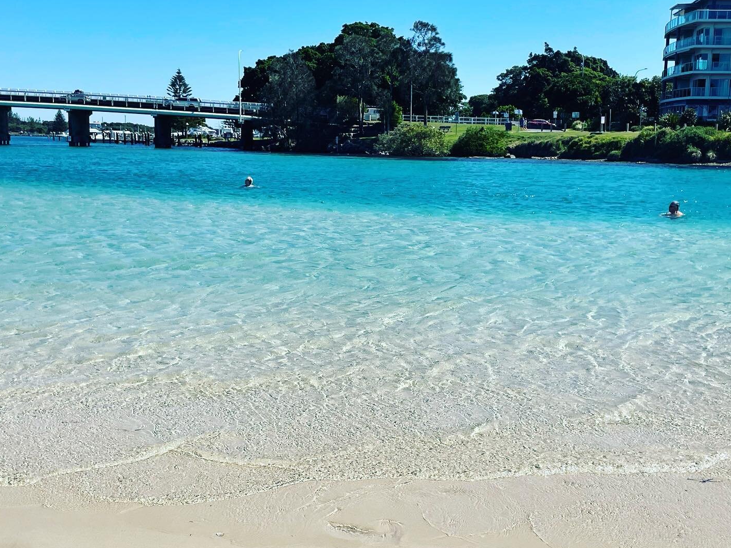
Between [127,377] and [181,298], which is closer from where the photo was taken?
[127,377]

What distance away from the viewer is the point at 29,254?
13235mm

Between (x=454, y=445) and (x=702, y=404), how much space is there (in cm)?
260

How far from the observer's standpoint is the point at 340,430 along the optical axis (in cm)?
547

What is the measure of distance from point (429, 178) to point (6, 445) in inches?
1601

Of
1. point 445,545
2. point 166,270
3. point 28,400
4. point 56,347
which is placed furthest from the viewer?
point 166,270

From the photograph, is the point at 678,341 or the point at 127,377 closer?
the point at 127,377

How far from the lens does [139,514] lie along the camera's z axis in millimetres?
4025

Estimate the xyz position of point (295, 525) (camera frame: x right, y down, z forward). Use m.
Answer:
(-0.42, 1.51, 3.95)

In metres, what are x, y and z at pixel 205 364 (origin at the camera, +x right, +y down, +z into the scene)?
(-1.71, 0.97, 7.04)

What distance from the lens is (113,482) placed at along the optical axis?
175 inches

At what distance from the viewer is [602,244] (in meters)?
16.6

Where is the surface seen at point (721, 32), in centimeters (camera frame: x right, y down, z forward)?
(4070, -2756, 7557)

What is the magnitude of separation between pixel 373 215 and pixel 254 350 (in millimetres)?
14946

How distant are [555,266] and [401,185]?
25.4 meters

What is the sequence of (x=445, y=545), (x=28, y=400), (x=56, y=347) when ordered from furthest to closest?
(x=56, y=347) → (x=28, y=400) → (x=445, y=545)

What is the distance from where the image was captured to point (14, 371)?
262 inches

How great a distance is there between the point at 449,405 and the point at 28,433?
3550mm

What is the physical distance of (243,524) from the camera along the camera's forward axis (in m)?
3.96

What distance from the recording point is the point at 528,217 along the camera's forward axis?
22813 mm

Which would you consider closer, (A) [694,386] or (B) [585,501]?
(B) [585,501]

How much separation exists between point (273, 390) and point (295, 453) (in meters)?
1.42

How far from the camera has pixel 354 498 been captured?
4.31m
